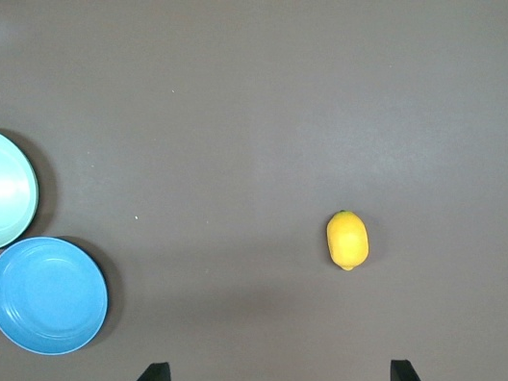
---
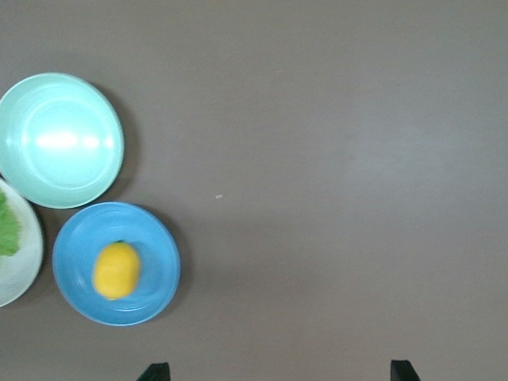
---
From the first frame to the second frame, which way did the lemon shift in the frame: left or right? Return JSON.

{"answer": "left"}

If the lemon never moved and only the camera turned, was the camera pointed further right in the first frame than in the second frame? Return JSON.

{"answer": "no"}

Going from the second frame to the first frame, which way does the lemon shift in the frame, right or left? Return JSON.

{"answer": "right"}

